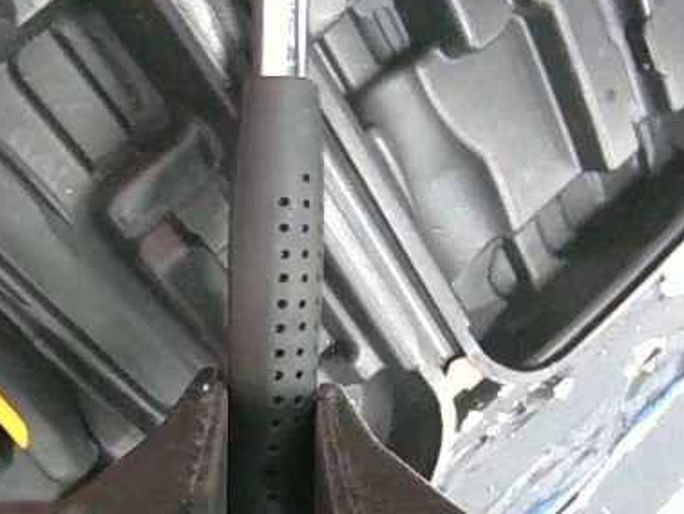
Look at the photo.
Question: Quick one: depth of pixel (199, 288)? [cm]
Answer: Depth: 14.8 centimeters.

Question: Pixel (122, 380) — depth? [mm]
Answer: Somewhere near 162 millimeters.

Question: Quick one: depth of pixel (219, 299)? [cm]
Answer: Its depth is about 15.1 centimeters.

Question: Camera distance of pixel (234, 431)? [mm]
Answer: I'd estimate 128 millimeters.

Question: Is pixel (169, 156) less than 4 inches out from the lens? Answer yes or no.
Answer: No.

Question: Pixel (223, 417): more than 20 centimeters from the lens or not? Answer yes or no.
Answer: No.

